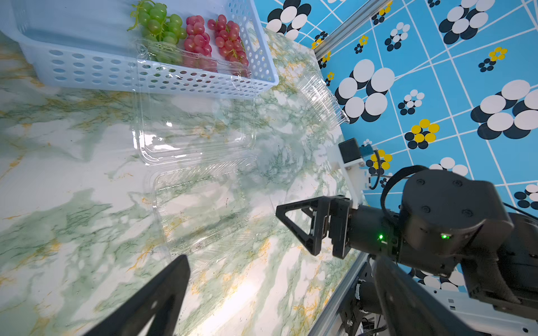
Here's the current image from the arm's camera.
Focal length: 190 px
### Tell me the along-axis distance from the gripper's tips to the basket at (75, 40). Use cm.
22.5 cm

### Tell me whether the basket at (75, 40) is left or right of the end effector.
left

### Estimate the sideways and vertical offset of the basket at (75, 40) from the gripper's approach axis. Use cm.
left by 26.7 cm, then up by 10.5 cm

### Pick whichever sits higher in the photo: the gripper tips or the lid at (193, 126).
the lid at (193, 126)

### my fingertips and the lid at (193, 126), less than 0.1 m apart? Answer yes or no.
no

